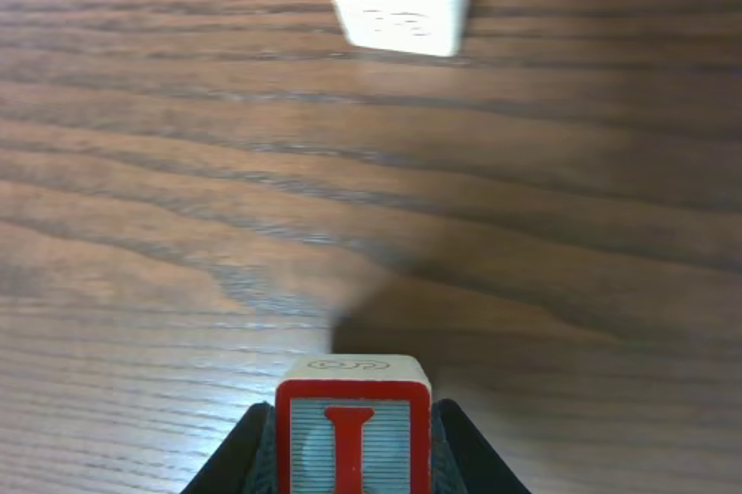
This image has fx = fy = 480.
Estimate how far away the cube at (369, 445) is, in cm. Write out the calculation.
Actual size ≈ 2.5 cm
Endpoints: (277, 445), (428, 445)
Size in the image = 428 − 277 = 151 px
Distance = focal length × actual size ÷ size in the image = 480 × 2.5 ÷ 151 = 7.9 cm
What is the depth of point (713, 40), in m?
0.120
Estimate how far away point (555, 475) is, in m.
0.123
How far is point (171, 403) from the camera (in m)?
0.143
